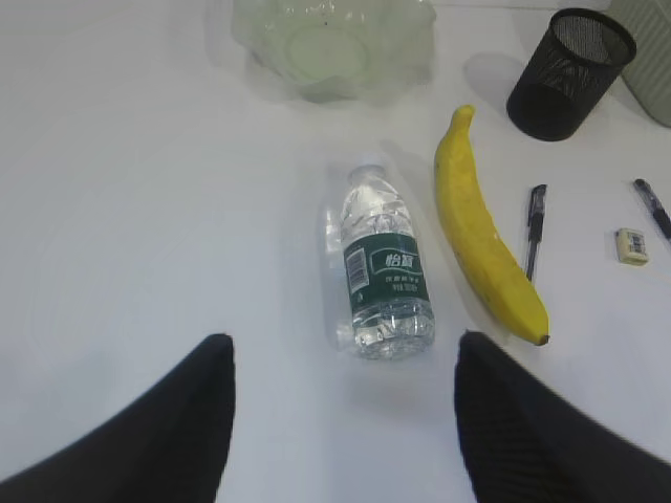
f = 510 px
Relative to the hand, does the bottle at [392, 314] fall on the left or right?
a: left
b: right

b: right

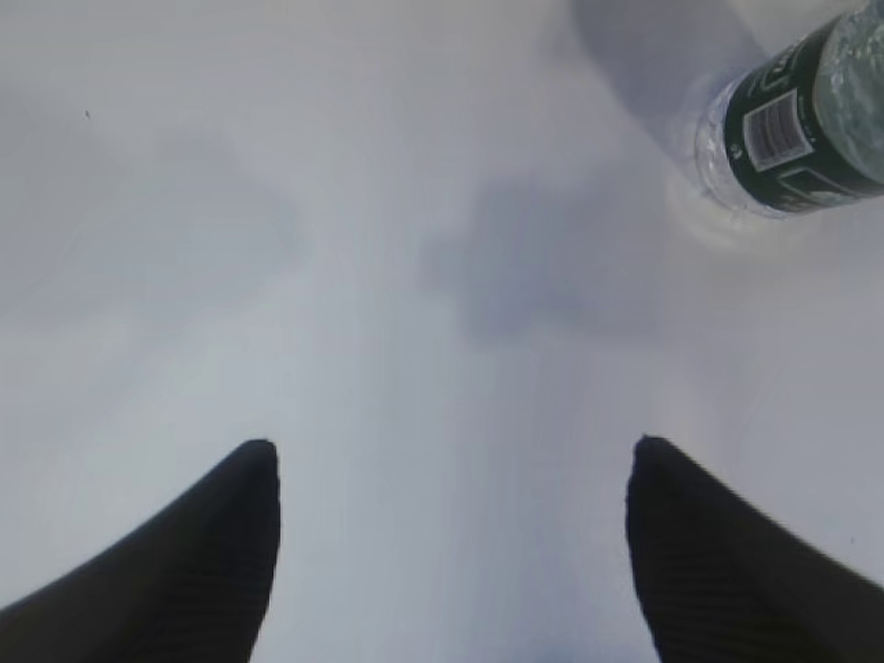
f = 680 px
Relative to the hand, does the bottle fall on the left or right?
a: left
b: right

b: right

